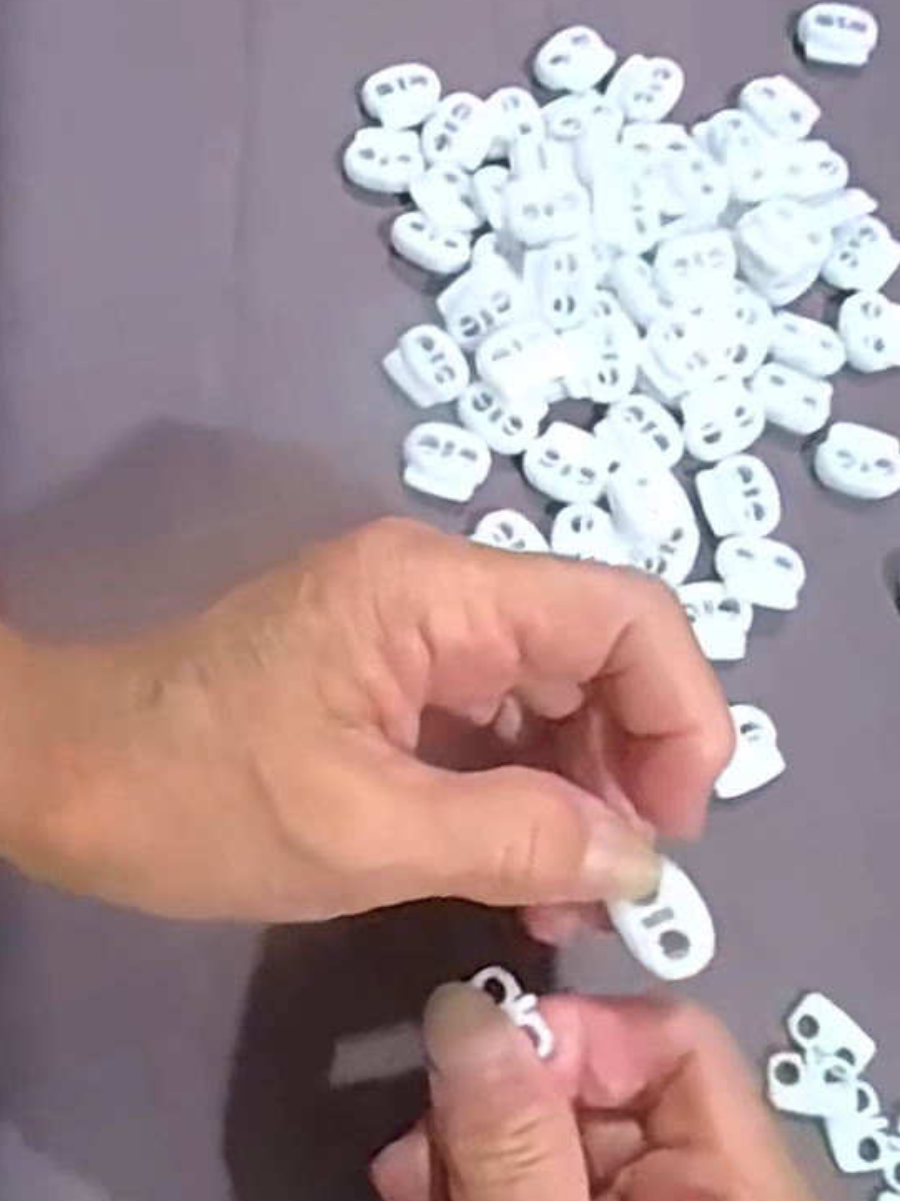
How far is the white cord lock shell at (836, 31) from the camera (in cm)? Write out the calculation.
Opposite edges: (794, 34), (879, 34)
Actual size ≈ 2.5 cm
Size in the image = 879 - 794 = 85 px
Focal length ≈ 1100 px
Distance from the camera = focal length * actual size / size in the image = 1100 * 2.5 / 85 = 32.4 cm
